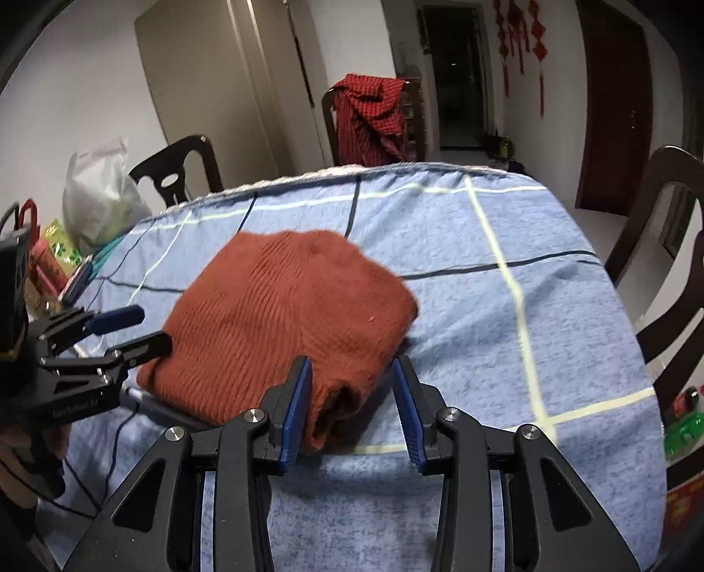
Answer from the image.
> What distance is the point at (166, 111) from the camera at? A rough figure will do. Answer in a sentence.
The z-distance from the camera to the point at (166, 111) is 31 in.
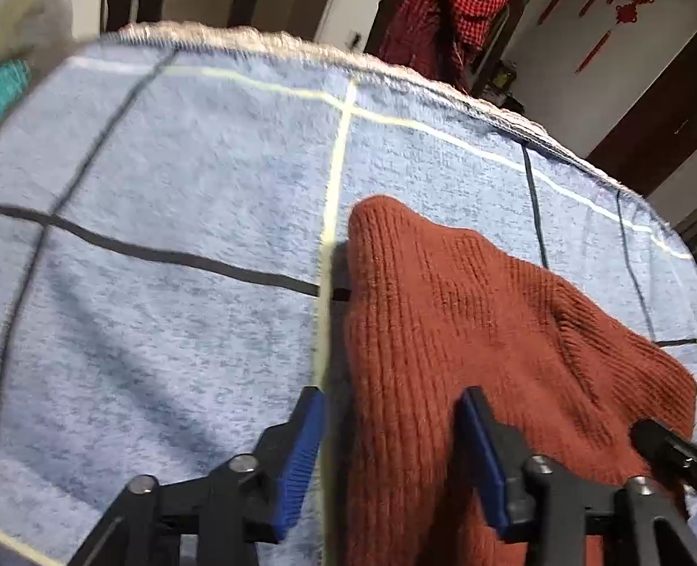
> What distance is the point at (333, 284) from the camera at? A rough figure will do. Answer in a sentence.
The z-distance from the camera to the point at (333, 284) is 7 in.
